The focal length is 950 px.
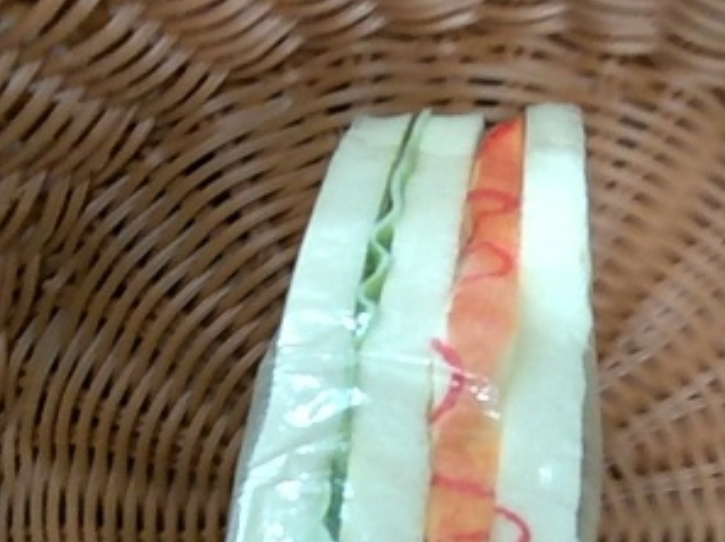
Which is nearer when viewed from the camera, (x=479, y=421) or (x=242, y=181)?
(x=479, y=421)

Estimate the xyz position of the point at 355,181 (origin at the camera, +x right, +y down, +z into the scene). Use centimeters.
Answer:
(-0.1, -1.6, 17.8)

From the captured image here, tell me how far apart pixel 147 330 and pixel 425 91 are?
3.23 inches

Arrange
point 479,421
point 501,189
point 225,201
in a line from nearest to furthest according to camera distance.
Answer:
point 479,421, point 501,189, point 225,201

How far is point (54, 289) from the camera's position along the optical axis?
219mm

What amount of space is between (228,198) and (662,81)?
97 mm

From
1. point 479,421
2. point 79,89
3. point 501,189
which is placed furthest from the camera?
point 79,89

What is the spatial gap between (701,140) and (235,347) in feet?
0.369

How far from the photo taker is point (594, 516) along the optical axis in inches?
5.44

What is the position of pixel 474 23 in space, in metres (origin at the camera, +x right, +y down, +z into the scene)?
(0.023, -0.051, 0.198)

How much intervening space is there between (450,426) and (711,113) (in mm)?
100

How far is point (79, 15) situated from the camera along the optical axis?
0.179 m

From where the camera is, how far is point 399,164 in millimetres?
180

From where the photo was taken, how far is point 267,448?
14.2 cm

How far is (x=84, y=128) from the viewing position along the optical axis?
0.660ft

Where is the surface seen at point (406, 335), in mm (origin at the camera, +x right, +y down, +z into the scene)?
(7, 10, 151)

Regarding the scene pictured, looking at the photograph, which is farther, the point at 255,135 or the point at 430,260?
the point at 255,135

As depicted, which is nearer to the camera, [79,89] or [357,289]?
[357,289]

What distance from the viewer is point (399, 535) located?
0.132 metres

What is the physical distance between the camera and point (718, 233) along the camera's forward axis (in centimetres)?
19.7

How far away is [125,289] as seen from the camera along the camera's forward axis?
8.63 inches

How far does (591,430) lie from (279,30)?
10.4 cm
